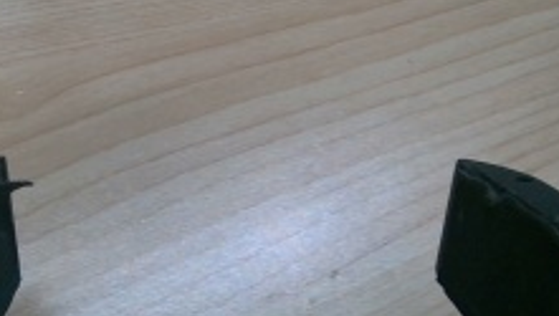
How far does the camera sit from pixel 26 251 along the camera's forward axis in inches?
4.47

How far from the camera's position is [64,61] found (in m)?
0.147

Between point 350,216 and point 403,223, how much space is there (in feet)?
0.048

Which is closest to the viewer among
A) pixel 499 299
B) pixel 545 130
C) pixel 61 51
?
pixel 499 299

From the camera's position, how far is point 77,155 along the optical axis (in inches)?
5.17

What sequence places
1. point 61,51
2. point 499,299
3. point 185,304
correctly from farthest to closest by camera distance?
point 61,51 → point 185,304 → point 499,299

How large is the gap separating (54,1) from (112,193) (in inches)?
2.73

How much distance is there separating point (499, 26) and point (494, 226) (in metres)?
0.141

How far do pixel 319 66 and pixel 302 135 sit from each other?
2.9cm

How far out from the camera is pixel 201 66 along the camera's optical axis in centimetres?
16.0

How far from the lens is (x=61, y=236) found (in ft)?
0.387

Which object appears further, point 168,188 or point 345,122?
point 345,122

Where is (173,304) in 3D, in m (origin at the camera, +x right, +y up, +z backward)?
(-0.023, -0.032, -0.117)

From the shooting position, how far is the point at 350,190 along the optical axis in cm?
15.0

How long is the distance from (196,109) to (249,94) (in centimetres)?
1.7

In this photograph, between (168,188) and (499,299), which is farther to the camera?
(168,188)

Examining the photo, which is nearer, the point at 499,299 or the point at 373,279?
the point at 499,299

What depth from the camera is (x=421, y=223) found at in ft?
0.493

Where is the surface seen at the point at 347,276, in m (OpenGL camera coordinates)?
(0.016, -0.029, -0.134)

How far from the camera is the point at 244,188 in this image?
14.0cm

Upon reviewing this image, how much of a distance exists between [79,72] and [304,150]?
66 mm

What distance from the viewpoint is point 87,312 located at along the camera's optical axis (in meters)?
0.110

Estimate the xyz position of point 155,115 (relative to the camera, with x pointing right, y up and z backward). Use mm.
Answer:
(-34, 12, -145)
